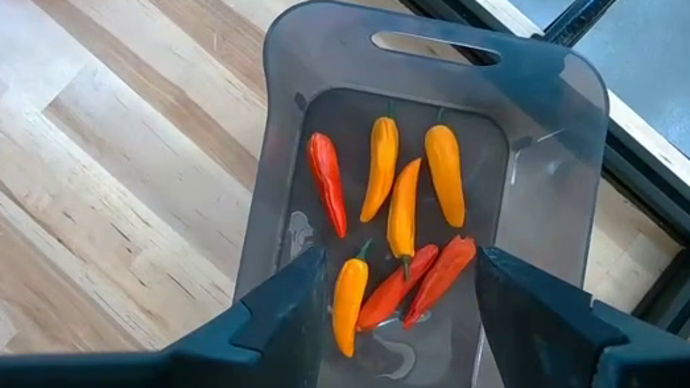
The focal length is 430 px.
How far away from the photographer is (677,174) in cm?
23.0

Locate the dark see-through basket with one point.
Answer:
(421, 203)

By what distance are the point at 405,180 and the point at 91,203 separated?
17.5 centimetres

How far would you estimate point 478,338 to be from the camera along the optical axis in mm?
237

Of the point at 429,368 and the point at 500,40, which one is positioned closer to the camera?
the point at 500,40

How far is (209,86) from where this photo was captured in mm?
248

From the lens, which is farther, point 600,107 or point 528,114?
point 528,114

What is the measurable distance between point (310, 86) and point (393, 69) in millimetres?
49

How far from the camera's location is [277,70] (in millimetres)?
181

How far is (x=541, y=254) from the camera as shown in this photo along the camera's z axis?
24.1 cm

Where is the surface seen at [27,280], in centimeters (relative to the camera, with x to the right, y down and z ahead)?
(-17.5, 4.8, 24.4)

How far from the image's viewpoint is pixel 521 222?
242 millimetres

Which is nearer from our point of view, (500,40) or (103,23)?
(500,40)

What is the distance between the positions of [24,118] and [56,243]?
0.073 m

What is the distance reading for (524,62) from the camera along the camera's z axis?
17.4 cm

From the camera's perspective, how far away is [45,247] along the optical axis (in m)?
0.245

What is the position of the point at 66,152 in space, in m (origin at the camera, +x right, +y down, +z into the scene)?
(-0.156, -0.023, 0.247)

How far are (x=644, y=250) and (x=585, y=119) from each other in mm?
121
